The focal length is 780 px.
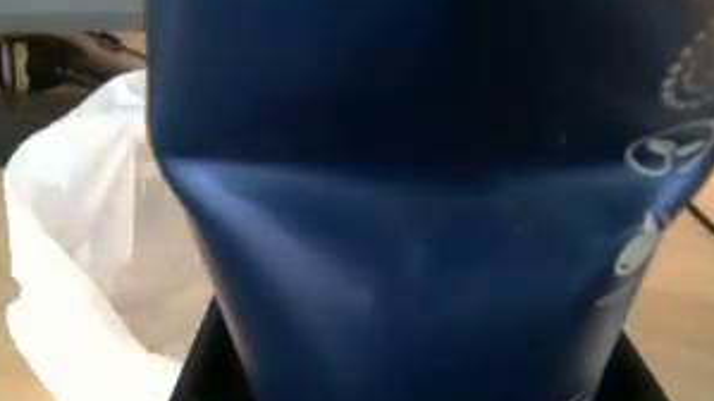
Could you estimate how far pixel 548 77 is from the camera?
0.165 feet

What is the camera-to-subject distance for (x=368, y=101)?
0.166 feet

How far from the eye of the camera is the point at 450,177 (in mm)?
52

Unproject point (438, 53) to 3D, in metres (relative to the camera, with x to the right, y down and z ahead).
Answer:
(0.005, -0.009, 0.049)

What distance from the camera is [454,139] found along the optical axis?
0.168 feet

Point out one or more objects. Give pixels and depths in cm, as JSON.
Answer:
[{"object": "tube", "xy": [435, 139], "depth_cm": 5.1}]

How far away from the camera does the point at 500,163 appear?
52 mm

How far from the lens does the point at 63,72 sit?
31.83 inches

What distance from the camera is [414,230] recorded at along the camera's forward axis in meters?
0.054

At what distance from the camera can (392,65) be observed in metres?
0.049
